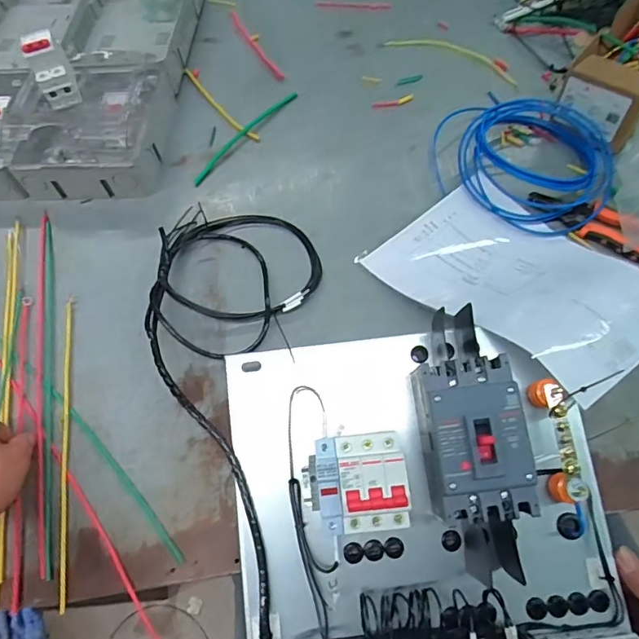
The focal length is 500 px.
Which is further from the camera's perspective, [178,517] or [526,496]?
[178,517]

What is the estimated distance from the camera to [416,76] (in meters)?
0.751

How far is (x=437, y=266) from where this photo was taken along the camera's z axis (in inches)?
23.23

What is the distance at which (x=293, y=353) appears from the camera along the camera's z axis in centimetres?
47.7

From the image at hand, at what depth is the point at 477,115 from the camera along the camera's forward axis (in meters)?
0.644

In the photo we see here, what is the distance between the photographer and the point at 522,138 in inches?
26.96

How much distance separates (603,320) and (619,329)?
18 millimetres

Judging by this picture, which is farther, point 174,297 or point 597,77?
point 597,77

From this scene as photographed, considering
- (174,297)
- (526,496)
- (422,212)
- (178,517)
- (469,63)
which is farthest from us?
(469,63)

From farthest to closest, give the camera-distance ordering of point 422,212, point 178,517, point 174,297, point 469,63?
point 469,63, point 422,212, point 174,297, point 178,517

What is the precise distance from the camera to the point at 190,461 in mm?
496

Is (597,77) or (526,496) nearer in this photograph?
(526,496)

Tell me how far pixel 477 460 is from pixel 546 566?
0.461ft

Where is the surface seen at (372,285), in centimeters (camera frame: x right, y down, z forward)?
(6.1, -3.9, 57.7)

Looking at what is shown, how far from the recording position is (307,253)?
1.979 ft

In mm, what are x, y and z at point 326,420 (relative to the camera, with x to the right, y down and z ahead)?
(6, 91, 450)

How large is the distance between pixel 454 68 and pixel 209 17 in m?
0.428

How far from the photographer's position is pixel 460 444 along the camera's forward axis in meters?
0.395

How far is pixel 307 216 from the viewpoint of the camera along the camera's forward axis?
63.2 cm

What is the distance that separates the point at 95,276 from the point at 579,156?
0.630 metres

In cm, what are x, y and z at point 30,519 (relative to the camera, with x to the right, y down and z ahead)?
(-27.9, 19.3, 47.4)

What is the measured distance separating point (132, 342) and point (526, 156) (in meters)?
0.569

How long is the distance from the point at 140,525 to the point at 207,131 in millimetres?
534
